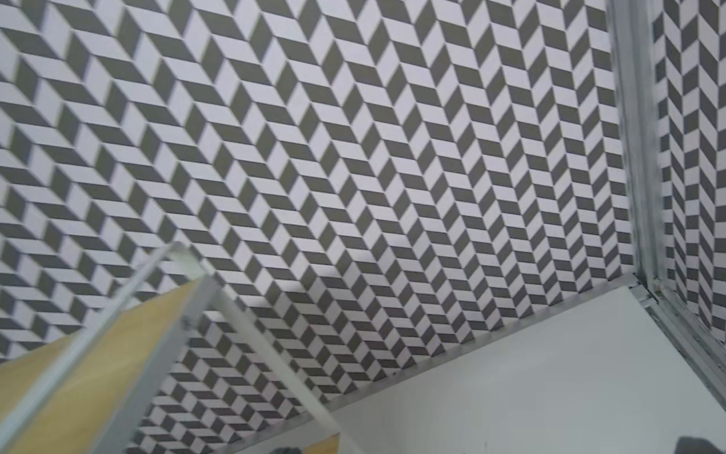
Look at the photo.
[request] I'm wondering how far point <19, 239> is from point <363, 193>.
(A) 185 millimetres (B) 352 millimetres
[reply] (B) 352 millimetres
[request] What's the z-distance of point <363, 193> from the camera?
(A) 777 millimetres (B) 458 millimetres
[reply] (B) 458 millimetres
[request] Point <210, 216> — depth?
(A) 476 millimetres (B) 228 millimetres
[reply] (A) 476 millimetres
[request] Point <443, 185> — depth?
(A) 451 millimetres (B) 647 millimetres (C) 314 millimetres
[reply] (A) 451 millimetres
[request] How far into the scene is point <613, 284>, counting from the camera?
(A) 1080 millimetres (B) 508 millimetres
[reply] (B) 508 millimetres
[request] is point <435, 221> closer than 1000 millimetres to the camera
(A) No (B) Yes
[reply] (B) Yes
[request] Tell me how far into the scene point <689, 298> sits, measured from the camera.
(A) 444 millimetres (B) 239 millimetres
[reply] (A) 444 millimetres
